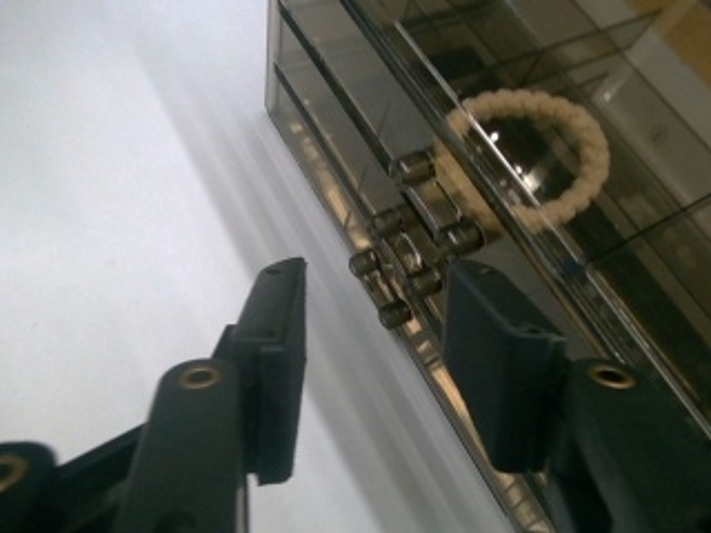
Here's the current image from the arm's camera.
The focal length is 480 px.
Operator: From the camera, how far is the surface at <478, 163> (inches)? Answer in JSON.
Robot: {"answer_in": 5.0}
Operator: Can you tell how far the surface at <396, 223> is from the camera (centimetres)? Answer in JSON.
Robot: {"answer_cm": 17.2}
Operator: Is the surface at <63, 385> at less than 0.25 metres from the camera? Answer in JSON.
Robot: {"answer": true}
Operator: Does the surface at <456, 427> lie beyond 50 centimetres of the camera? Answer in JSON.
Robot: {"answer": false}
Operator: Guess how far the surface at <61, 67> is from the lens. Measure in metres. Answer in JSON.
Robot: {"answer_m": 0.240}
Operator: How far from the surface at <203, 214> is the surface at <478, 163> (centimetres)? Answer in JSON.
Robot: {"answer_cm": 13.8}
